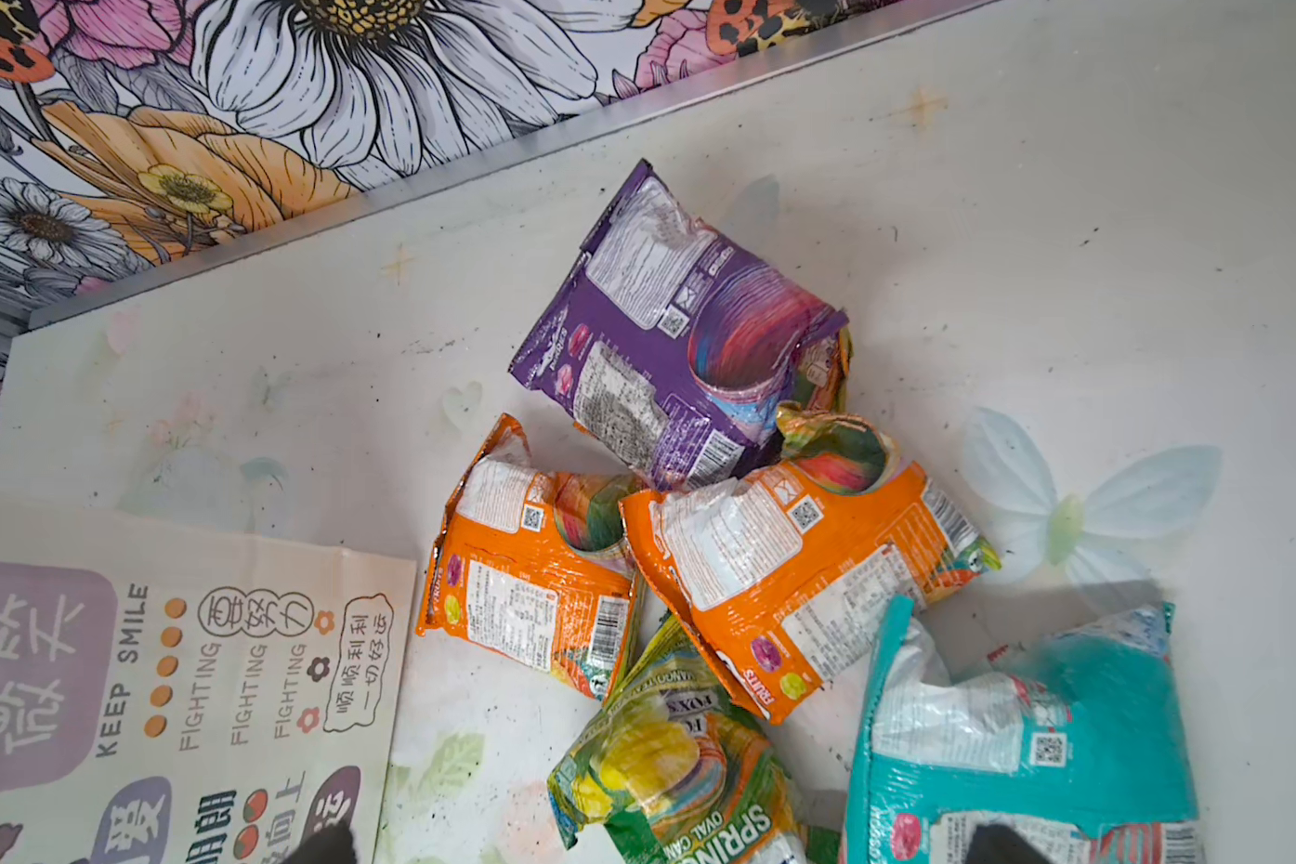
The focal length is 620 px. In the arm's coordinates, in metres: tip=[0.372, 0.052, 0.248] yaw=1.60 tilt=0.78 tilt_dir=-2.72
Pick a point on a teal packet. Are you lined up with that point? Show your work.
Teal packet: pixel (1046, 747)
Where the gripper would land if lowered vertically: (826, 727)
Error right in the image ~ 0.086 m
Error up in the image ~ -0.001 m
Image right, in the arm's axes = (cos(yaw), sin(yaw)) = (cos(1.60), sin(1.60)) = (-0.029, 1.000)
Image up, in the arm's axes = (-sin(yaw), cos(yaw)) = (-1.000, -0.029)
Move = error right * image right + error up * image up = 0.086 * (-0.029, 1.000) + (-0.001) * (-1.000, -0.029) = (-0.001, 0.086) m
Target = tip + move = (0.372, 0.052) + (-0.001, 0.086) = (0.371, 0.138) m
Distance to move = sqrt((-0.001)**2 + 0.086**2) = 0.086 m
Lined up (within 0.02 m)? 0.086 >= 0.02, so no
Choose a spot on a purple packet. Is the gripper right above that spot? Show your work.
Purple packet: pixel (674, 337)
Where the gripper would land if lowered vertically: (826, 727)
Error right in the image ~ -0.052 m
Error up in the image ~ 0.173 m
Image right, in the arm's axes = (cos(yaw), sin(yaw)) = (cos(1.60), sin(1.60)) = (-0.029, 1.000)
Image up, in the arm's axes = (-sin(yaw), cos(yaw)) = (-1.000, -0.029)
Move = error right * image right + error up * image up = -0.052 * (-0.029, 1.000) + 0.173 * (-1.000, -0.029) = (-0.171, -0.057) m
Target = tip + move = (0.372, 0.052) + (-0.171, -0.057) = (0.201, -0.005) m
Distance to move = sqrt((-0.171)**2 + (-0.057)**2) = 0.180 m
Lined up (within 0.02 m)? 0.180 >= 0.02, so no
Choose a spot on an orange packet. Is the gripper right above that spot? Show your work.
Orange packet: pixel (532, 584)
Where the gripper would land if lowered vertically: (826, 727)
Error right in the image ~ -0.146 m
Error up in the image ~ 0.069 m
Image right, in the arm's axes = (cos(yaw), sin(yaw)) = (cos(1.60), sin(1.60)) = (-0.029, 1.000)
Image up, in the arm's axes = (-sin(yaw), cos(yaw)) = (-1.000, -0.029)
Move = error right * image right + error up * image up = -0.146 * (-0.029, 1.000) + 0.069 * (-1.000, -0.029) = (-0.065, -0.148) m
Target = tip + move = (0.372, 0.052) + (-0.065, -0.148) = (0.307, -0.096) m
Distance to move = sqrt((-0.065)**2 + (-0.148)**2) = 0.162 m
Lined up (within 0.02 m)? 0.162 >= 0.02, so no
